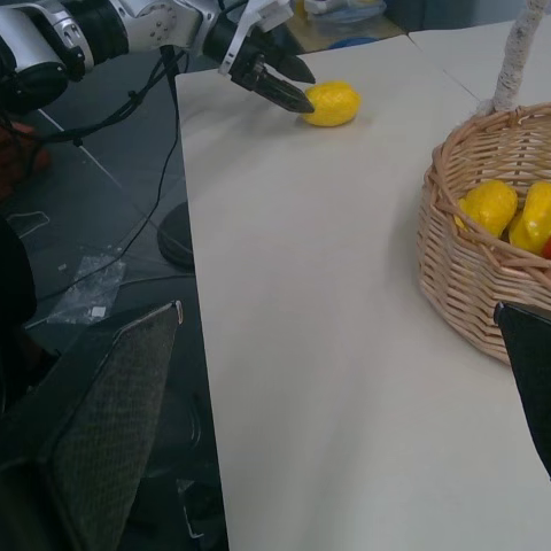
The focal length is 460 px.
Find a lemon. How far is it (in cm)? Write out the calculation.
Location: (335, 102)
Edge pixels: (312, 103), (359, 103)
Apparent size = 359 - 312 = 47 px
Real size ≈ 5.4 cm
Distance = focal length × real size / apparent size = 460 × 5.4 / 47 = 52.9 cm
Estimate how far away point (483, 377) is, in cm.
29.0
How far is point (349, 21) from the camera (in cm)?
103.6
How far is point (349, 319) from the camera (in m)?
0.334
